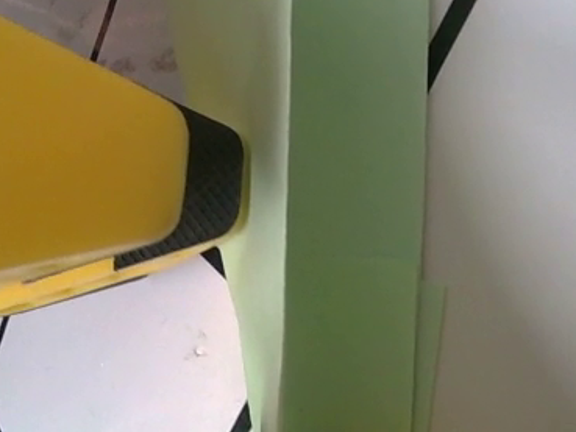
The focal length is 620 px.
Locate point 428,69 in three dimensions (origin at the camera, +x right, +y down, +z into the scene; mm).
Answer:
(22, -23, 98)

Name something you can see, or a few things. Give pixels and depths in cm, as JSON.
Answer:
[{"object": "paper", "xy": [350, 177], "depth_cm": 10.1}]

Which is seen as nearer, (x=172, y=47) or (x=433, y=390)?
(x=433, y=390)

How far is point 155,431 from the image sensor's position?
5.26 inches

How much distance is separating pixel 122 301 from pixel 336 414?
0.071m

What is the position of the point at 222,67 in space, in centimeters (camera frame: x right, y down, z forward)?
(-1.4, -3.0, 12.7)

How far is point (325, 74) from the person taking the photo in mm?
108

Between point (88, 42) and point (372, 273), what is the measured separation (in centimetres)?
11.6

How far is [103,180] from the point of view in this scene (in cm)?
6.2

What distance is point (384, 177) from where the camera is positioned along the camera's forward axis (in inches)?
3.85

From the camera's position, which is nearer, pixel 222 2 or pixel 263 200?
pixel 263 200

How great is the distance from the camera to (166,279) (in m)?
0.137

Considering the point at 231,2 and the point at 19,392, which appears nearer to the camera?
the point at 231,2

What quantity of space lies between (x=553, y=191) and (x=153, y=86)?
0.097 m

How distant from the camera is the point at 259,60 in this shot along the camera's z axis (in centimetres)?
11.9

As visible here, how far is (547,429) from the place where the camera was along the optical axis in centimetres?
8.0

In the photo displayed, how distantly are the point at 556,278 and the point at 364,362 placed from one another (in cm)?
3.0

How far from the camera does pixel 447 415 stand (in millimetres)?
89
